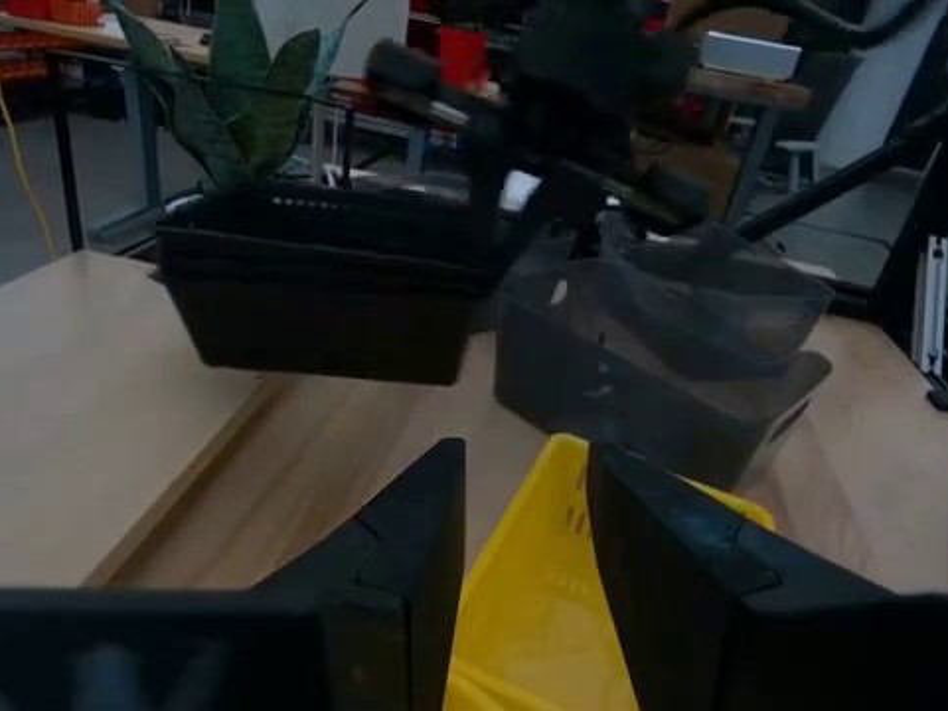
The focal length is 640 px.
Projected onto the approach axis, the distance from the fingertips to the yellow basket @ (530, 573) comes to 0.168m.
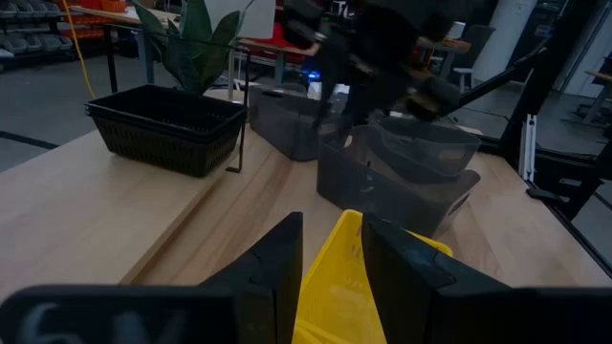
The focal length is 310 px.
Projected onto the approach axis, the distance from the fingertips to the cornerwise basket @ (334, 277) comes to 0.169m.
